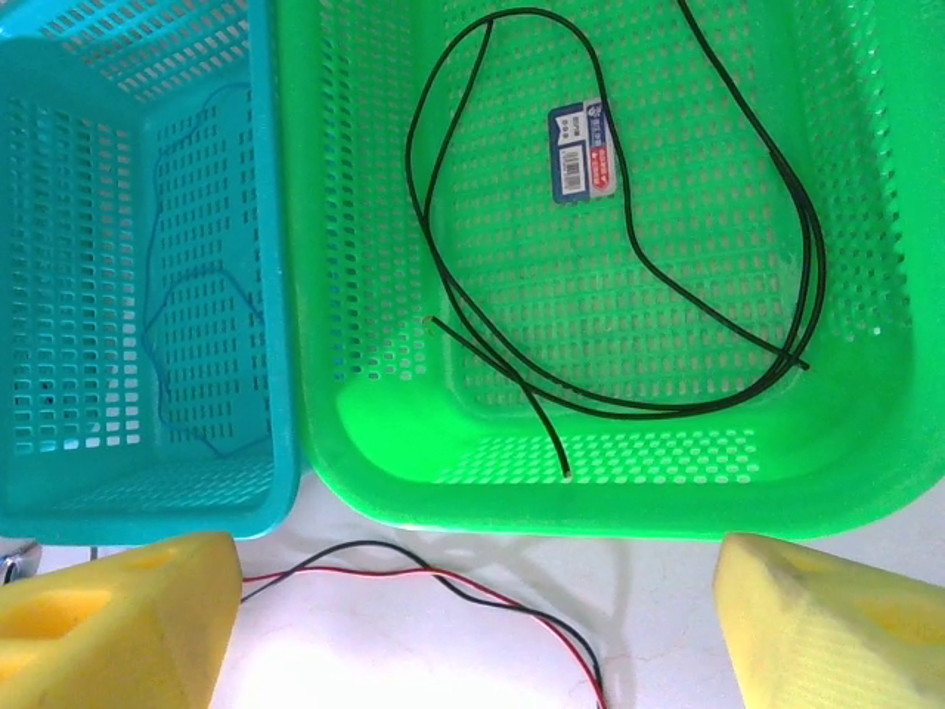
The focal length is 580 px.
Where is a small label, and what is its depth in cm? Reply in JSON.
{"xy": [582, 144], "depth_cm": 31.6}
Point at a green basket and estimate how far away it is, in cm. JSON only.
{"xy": [421, 436], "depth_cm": 30.5}
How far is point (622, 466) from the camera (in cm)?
24.0
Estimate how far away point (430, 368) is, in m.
0.339
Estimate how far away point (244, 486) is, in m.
0.319
